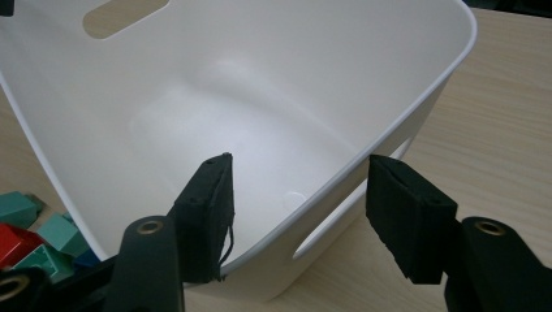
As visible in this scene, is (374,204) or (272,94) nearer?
(374,204)

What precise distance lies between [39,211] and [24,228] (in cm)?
1.8

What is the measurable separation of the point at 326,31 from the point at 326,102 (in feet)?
0.20

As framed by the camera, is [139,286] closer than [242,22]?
Yes

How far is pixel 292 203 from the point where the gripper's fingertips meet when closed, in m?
0.13

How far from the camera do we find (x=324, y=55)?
239 mm

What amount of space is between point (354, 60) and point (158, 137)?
0.647 ft

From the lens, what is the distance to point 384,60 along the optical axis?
204mm

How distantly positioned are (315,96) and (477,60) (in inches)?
7.94

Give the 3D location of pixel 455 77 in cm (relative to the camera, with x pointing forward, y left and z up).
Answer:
(30.5, -19.5, 8.5)

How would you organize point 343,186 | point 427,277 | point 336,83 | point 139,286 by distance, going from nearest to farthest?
point 139,286, point 427,277, point 343,186, point 336,83

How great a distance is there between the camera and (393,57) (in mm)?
198

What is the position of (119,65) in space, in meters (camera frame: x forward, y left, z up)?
(0.274, 0.153, 0.088)

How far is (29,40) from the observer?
0.744ft

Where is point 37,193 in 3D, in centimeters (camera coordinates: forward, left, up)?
(27.6, 23.4, -3.7)

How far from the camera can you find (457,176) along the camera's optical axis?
0.806 feet

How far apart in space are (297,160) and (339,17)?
12.1 centimetres

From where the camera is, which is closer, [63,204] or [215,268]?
[215,268]

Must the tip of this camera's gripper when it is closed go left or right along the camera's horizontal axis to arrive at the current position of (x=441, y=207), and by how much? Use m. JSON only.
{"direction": "right", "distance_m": 0.031}

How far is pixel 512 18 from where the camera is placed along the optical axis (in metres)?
0.35

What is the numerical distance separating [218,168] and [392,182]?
5.1cm

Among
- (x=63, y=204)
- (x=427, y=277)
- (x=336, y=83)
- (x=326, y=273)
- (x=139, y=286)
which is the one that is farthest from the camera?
(x=63, y=204)

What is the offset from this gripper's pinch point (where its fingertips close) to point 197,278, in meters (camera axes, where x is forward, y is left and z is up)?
(-0.040, 0.029, -0.025)

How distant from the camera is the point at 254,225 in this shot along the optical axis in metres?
0.23

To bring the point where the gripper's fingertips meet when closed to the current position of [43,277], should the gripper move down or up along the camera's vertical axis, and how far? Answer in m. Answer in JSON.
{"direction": "down", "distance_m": 0.017}

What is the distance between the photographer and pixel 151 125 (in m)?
0.29

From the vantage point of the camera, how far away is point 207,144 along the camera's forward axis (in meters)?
0.27
